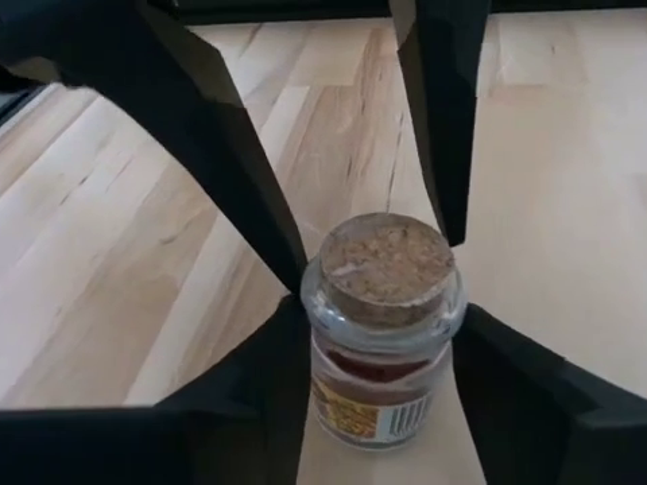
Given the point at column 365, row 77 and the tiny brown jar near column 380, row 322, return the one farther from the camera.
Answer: the point at column 365, row 77
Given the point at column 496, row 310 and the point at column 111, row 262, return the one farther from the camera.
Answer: the point at column 111, row 262
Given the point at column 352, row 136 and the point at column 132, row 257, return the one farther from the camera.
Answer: the point at column 352, row 136
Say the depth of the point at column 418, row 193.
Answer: 19.7 cm
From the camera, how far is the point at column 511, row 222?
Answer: 17.8 cm
